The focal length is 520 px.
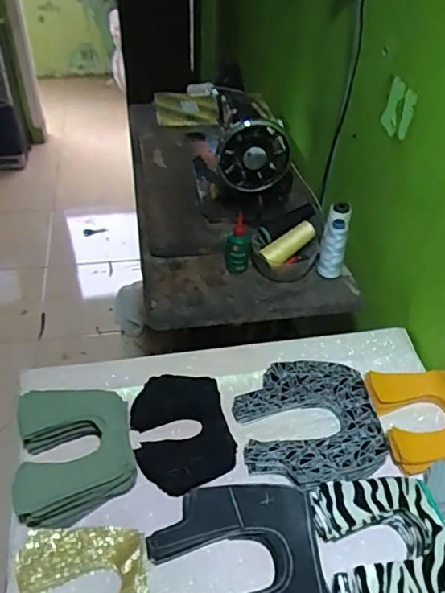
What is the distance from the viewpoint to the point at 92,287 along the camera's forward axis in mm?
2047

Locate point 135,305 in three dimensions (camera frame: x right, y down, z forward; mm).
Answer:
(-297, 31, 1812)

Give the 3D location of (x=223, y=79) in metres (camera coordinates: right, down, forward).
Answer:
(0.002, -0.417, 1.026)

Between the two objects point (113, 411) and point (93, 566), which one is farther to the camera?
point (113, 411)

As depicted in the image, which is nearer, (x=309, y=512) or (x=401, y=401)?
(x=309, y=512)

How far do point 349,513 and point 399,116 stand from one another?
23.68 inches

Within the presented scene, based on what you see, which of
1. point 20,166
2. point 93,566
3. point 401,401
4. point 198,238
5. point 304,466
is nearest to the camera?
point 93,566

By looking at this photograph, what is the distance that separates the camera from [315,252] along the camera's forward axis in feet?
3.116

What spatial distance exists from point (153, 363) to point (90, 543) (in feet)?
0.880

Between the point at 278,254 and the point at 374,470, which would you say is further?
the point at 278,254

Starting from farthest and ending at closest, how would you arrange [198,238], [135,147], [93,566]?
[135,147], [198,238], [93,566]

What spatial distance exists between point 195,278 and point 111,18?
6.423ft

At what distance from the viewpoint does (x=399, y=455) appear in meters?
0.661

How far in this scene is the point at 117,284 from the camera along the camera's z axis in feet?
6.658

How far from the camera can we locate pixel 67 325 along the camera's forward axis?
5.970 ft

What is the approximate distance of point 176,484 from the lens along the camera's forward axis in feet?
2.080

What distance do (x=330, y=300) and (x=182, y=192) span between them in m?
0.402

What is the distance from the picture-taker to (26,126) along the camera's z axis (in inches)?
93.04

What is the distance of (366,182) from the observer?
1.008 meters

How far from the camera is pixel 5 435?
1477mm

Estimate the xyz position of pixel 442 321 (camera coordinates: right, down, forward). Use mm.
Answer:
(330, 37, 772)

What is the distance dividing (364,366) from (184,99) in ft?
2.899

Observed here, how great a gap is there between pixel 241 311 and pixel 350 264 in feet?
0.887
